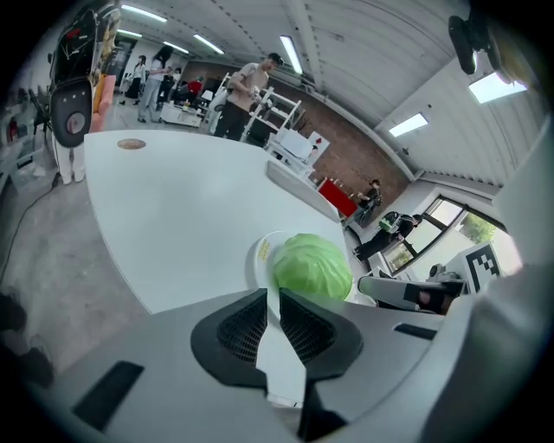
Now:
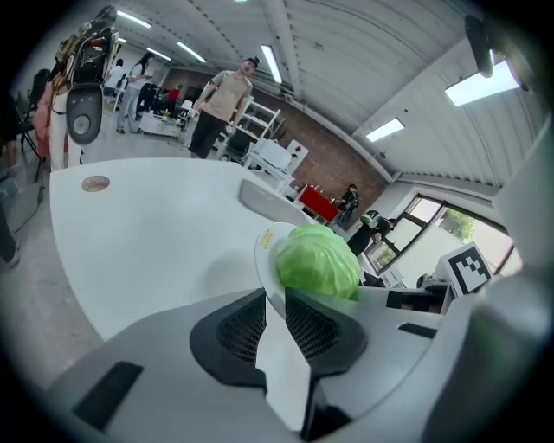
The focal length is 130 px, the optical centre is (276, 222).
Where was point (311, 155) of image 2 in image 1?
[332, 147]
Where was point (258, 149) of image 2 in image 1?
[279, 138]
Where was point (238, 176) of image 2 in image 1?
[263, 158]
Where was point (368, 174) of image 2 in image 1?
[390, 170]
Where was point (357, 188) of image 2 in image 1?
[380, 184]
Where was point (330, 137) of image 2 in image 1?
[352, 130]
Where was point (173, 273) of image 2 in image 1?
[209, 224]
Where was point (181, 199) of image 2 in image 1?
[214, 167]
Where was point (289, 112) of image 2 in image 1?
[310, 103]
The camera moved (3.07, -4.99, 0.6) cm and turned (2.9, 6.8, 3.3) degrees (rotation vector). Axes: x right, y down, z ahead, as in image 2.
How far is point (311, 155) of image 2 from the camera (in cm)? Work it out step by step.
In image 1: (332, 147)
Lens distortion: too large to triangulate
Depth by eye ≈ 356.6 cm
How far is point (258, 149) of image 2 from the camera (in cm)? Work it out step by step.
In image 1: (279, 138)
Lens distortion: too large to triangulate
Depth by eye ≈ 197.0 cm
